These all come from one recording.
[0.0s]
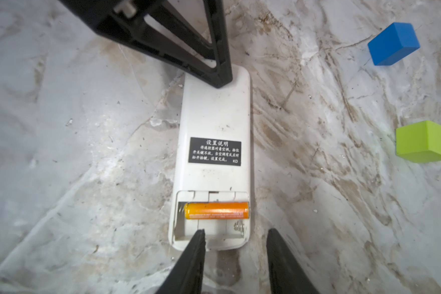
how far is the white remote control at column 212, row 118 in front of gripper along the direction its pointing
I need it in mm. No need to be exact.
58 millimetres
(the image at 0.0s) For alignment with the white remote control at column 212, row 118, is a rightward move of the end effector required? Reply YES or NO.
NO
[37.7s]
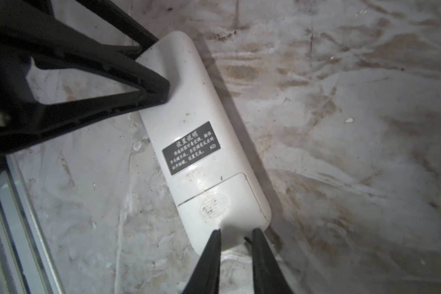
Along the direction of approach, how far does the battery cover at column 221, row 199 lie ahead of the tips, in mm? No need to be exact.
11 millimetres
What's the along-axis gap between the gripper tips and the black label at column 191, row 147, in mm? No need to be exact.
29 millimetres
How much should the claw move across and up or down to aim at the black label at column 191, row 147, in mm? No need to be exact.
26 millimetres left, 38 millimetres up
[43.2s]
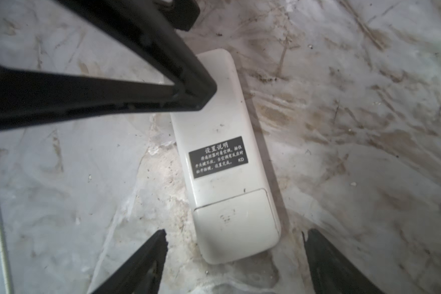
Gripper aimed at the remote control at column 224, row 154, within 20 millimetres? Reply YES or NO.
NO
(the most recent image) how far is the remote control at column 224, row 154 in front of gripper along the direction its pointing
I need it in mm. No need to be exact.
34 millimetres
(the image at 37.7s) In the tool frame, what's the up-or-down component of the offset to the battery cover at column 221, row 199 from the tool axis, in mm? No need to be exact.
16 millimetres up
